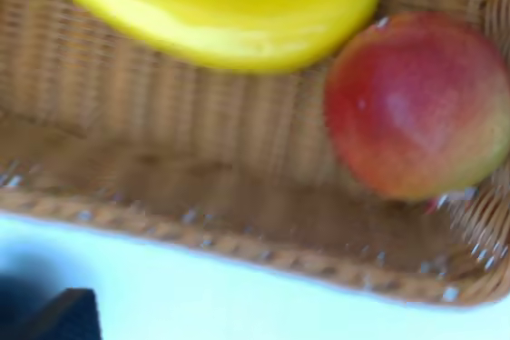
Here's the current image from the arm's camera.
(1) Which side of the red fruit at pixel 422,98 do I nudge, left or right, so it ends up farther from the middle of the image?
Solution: Left.
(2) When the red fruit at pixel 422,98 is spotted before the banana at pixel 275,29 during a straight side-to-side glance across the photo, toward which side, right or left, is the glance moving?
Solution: Left.
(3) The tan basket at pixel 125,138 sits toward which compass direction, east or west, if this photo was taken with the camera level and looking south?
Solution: East.
